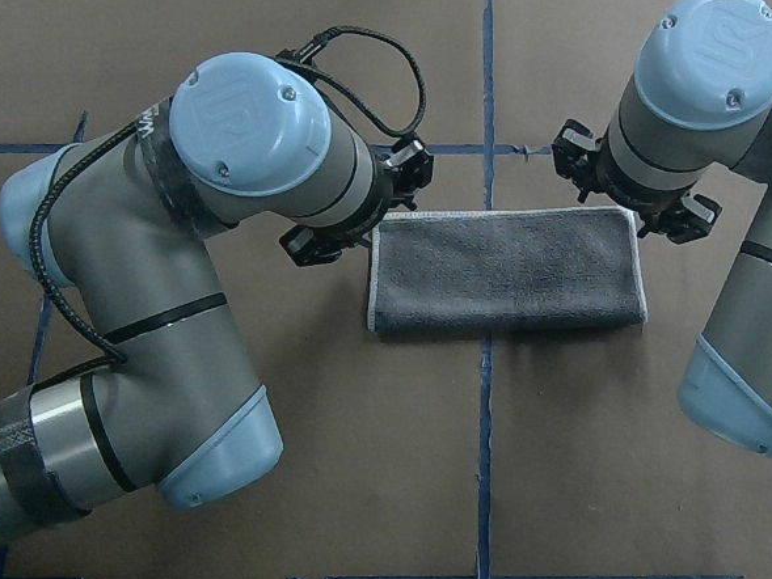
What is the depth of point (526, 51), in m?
0.938
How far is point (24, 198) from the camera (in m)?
0.515
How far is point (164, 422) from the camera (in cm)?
51.1
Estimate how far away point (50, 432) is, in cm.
50.2
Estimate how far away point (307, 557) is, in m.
0.763
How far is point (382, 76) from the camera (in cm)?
92.6
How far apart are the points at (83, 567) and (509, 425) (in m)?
0.372
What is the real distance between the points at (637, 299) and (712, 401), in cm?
30.7
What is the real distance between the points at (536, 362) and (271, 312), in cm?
24.5
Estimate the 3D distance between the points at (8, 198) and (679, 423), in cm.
54.8
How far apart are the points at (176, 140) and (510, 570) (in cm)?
45.7
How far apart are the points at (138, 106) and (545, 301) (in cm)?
45.0
